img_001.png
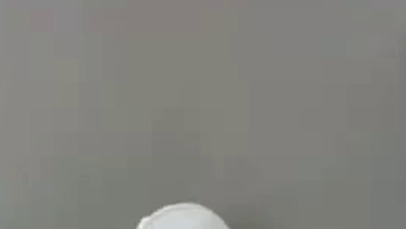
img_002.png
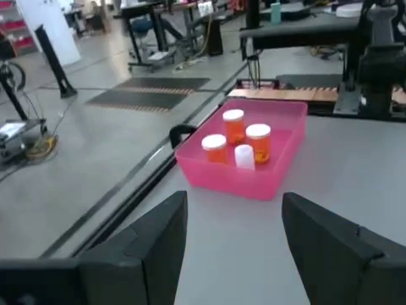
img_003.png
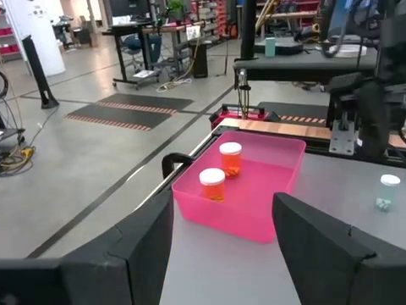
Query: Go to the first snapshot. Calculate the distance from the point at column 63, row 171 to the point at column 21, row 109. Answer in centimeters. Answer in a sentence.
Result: A string stretched from the point at column 63, row 171 to the point at column 21, row 109 would measure 3.0 centimeters.
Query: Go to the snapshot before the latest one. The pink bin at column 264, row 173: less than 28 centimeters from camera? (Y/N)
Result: N
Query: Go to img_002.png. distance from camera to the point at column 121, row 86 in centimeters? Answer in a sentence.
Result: Measured from the camera, the point at column 121, row 86 is 385.1 centimeters away.
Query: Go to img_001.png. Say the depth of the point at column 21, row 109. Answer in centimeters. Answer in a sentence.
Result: The distance from the camera to the point at column 21, row 109 is 18.8 centimeters.
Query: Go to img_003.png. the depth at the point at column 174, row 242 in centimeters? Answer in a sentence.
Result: The point at column 174, row 242 lies at roughly 44.4 centimeters from the camera.
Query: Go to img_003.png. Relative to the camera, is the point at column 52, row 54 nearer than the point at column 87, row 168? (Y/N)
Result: N
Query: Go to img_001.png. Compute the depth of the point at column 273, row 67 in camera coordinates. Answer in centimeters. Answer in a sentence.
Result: Along the camera's viewing axis, the point at column 273, row 67 is 18.7 centimeters out.
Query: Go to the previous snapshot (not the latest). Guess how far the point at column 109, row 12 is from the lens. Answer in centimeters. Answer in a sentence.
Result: The point at column 109, row 12 is at a depth of 541.1 centimeters.
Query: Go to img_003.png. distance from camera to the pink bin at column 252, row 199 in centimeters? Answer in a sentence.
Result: The camera is separated from the pink bin at column 252, row 199 by 51.8 centimeters.
